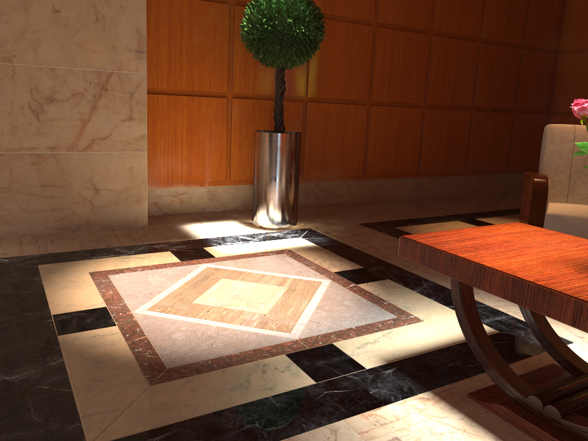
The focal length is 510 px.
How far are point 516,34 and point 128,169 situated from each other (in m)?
5.06

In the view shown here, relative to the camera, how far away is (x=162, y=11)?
416 centimetres

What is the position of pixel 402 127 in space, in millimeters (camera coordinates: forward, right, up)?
(5683, 1209, 815)

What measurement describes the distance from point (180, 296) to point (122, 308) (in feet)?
1.01

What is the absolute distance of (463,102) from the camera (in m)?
6.10

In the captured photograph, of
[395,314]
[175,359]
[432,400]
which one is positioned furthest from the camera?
[395,314]

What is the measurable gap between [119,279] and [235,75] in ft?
7.78

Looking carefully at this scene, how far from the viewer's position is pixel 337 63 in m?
5.10

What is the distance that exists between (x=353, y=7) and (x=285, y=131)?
1.61m

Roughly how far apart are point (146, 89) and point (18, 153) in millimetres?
1008

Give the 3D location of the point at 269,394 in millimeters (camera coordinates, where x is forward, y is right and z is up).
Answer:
(1808, -87, -692)

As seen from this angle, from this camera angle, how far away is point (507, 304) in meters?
2.78

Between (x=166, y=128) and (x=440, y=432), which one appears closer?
(x=440, y=432)

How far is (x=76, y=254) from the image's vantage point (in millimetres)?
3281

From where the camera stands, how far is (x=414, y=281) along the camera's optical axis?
3.09 metres

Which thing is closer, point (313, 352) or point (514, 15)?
point (313, 352)

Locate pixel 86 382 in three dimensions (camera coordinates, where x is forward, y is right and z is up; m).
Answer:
(1.83, -0.75, -0.66)

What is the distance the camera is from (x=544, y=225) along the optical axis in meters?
3.62

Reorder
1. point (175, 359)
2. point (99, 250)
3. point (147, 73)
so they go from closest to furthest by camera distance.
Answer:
point (175, 359) < point (99, 250) < point (147, 73)

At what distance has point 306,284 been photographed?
9.64 feet

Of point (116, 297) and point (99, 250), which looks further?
point (99, 250)

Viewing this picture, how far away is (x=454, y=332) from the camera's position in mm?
2390

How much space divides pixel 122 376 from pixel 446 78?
5.10m
